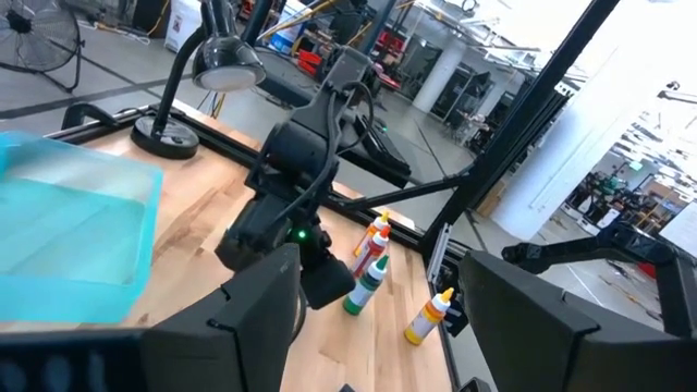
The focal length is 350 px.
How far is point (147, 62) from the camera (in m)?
3.16
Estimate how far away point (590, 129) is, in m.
3.30
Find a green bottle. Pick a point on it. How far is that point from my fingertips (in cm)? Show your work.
Where the fingertips would meet: pixel (384, 261), depth ~ 11.0 cm
Green bottle: pixel (368, 282), depth ~ 54.6 cm
Forward = object depth - fingertip depth = 54.6 - 11.0 = 43.6 cm
Right of the fingertips ~ 1.7 cm
Down from the fingertips ~ 10.9 cm
Total distance = sqrt(forward**2 + right**2 + down**2) = sqrt(43.6**2 + 1.7**2 + 10.9**2) = 45.0 cm
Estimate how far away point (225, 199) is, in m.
0.67
